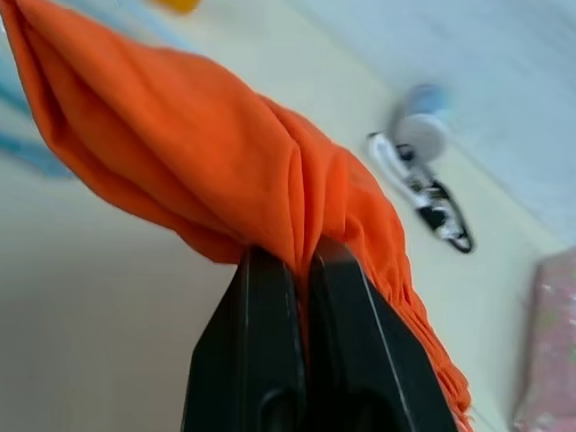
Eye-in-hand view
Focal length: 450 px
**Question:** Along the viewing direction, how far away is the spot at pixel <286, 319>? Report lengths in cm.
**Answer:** Around 6.6 centimeters.

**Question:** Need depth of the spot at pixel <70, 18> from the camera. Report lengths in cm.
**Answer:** Close to 7.7 centimeters.

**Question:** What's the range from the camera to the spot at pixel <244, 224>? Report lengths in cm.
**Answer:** 7.9 centimeters, roughly.

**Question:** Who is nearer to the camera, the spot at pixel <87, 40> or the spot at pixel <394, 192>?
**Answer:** It's the spot at pixel <87, 40>.

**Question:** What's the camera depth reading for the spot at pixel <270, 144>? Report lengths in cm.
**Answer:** It's about 8.5 centimeters away.

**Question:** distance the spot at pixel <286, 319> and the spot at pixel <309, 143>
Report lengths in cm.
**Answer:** That's roughly 4.0 centimeters.

